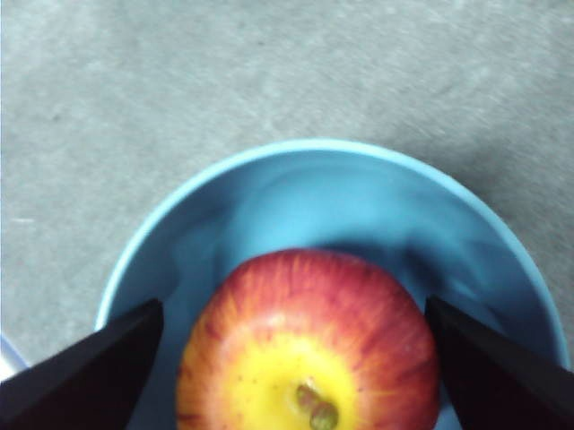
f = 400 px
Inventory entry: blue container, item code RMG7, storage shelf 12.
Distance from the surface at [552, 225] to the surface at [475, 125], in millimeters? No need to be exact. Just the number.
47
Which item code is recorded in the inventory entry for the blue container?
The recorded item code is RMG7.
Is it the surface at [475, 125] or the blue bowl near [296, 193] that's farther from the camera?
surface at [475, 125]
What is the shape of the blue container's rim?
Round
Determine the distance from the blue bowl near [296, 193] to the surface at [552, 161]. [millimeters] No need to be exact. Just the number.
100
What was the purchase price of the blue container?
The photo cannot show its price.
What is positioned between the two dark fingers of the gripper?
A red and yellow fruit is positioned between the gripper's fingers.
